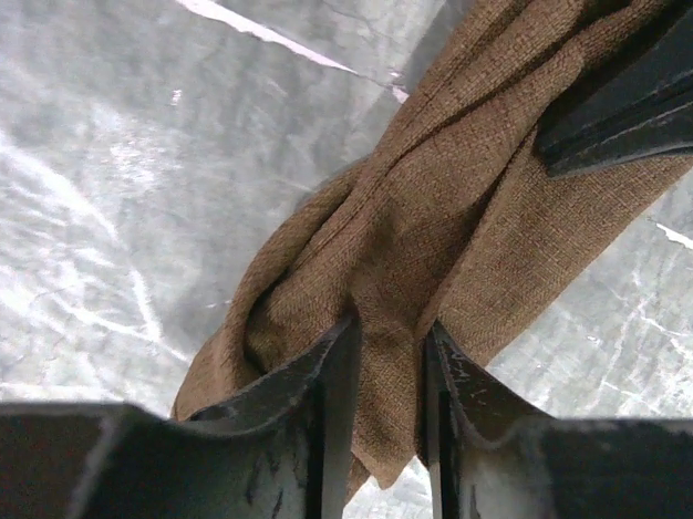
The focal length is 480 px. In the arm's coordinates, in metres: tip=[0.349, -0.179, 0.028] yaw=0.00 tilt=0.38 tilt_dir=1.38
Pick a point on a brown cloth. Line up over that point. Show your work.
Brown cloth: at (441, 232)
Spot straight below the gripper: (389, 321)
Offset right in the image ≈ 0.015 m
Offset up in the image ≈ 0.029 m
Image right, in the arm's axes = (cos(yaw), sin(yaw)) = (cos(0.00), sin(0.00)) = (1.000, 0.000)
Image up, in the arm's axes = (-sin(yaw), cos(yaw)) = (0.000, 1.000)
Move = offset right · image right + offset up · image up = 0.015 · (1.000, 0.000) + 0.029 · (0.000, 1.000) = (0.015, 0.029) m
Goal = tip + move = (0.349, -0.179) + (0.015, 0.029) = (0.364, -0.150) m
Distance to move = √(0.015² + 0.029²) = 0.033 m
Lined up before moving (within 0.02 m)? 0.033 ≥ 0.02, so no
